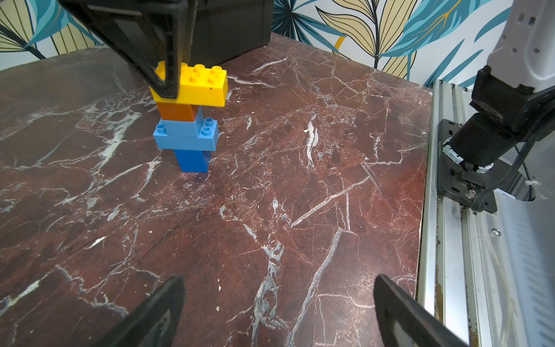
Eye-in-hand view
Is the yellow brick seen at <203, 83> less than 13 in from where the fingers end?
yes
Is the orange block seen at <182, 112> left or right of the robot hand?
left
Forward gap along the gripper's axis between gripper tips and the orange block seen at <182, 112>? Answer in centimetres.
13.4
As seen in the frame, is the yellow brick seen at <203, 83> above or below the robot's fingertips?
above
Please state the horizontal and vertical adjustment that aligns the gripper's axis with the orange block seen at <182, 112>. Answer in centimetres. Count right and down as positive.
-9.4, -5.0
